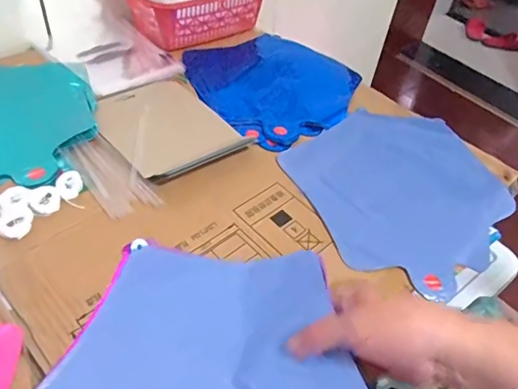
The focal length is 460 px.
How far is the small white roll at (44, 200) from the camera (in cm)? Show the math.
Opposite edges: (27, 200), (60, 200)
Real size ≈ 3.1 cm
Size in the image = 60 − 27 = 33 px
Distance from the camera = focal length × real size / size in the image = 460 × 3.1 / 33 = 43.2 cm
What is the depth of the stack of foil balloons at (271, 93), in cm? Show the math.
Opposite edges: (183, 53), (338, 122)
Real size ≈ 23.4 cm
Size in the image = √((338 − 183)² + (122 − 53)²) = 170 px
Distance from the camera = focal length × real size / size in the image = 460 × 23.4 / 170 = 63.3 cm
